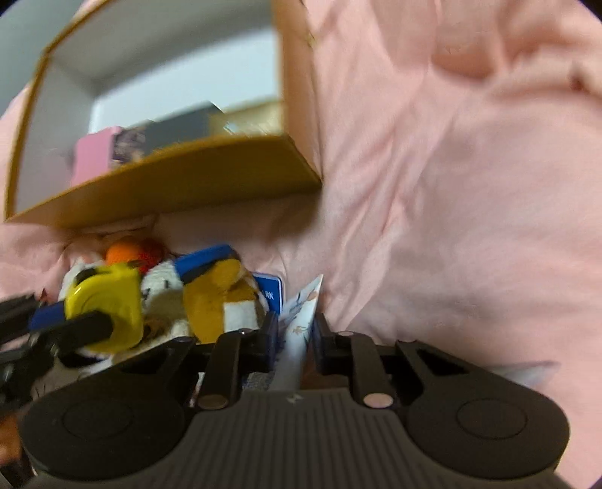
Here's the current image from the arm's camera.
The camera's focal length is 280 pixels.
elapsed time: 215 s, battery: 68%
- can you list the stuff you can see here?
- there's a black gripper, an open box with a few small blocky items in it, a pile of colorful soft-looking things, a yellow rounded object, a blue card and a white patterned piece, all on pink cloth.
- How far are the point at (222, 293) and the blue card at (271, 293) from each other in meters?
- 0.044 metres
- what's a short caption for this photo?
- gripper over small items on pink fabric
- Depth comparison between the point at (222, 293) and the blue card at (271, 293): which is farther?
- The blue card
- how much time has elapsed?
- 215 seconds have elapsed.
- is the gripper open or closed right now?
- it's mostly closed, with just a narrow gap between the fingers.
